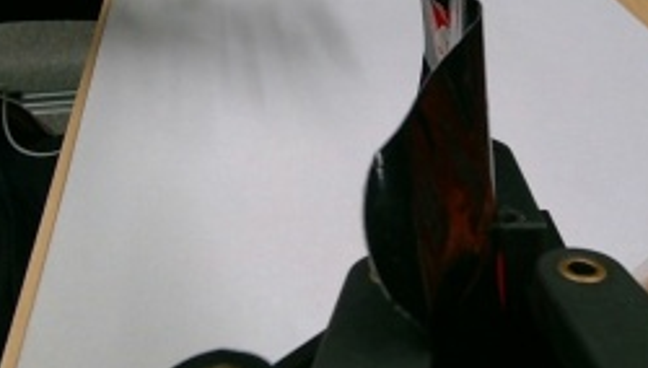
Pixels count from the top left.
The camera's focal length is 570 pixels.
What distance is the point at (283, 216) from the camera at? Depth: 35.2 centimeters.
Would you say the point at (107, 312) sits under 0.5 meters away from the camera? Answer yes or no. yes
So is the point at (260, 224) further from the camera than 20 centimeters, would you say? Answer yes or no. yes
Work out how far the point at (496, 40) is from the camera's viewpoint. Close to 49.3 centimeters.
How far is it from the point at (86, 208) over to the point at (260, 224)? Roughly 10.4 centimeters in a straight line.
